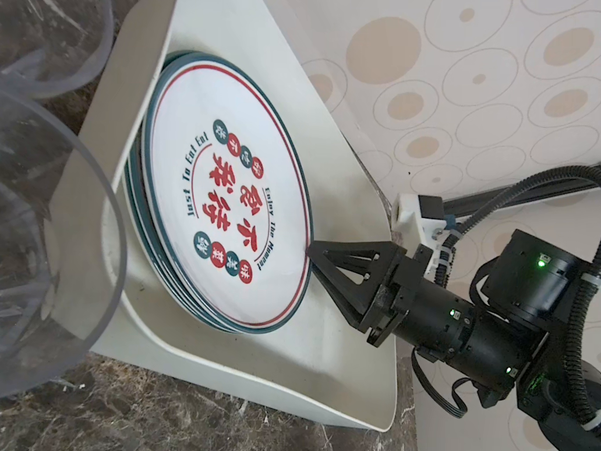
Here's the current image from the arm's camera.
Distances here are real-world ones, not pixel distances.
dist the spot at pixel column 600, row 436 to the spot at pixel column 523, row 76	50.2 cm
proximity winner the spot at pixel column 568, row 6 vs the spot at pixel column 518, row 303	The spot at pixel column 518, row 303
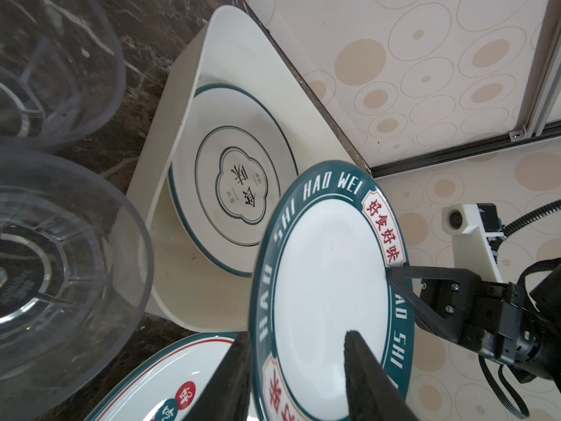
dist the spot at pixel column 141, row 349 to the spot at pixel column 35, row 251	9.6 cm
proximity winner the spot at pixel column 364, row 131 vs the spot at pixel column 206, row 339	The spot at pixel column 206, row 339
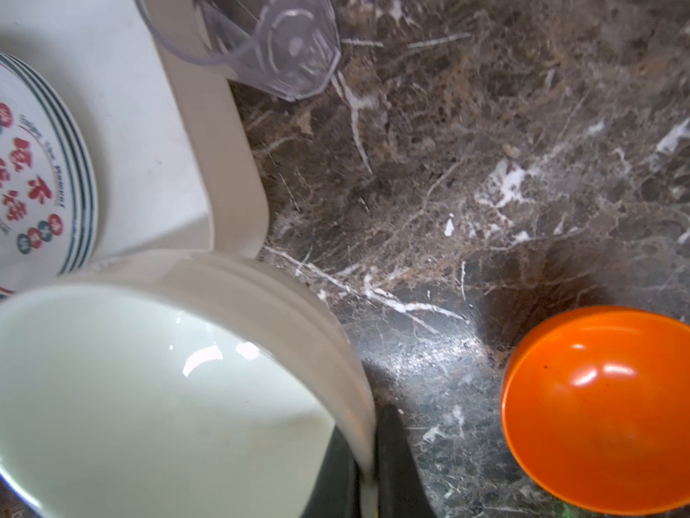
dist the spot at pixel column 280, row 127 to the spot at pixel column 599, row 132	21.5 cm
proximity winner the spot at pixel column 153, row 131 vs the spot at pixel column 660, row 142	The spot at pixel column 660, row 142
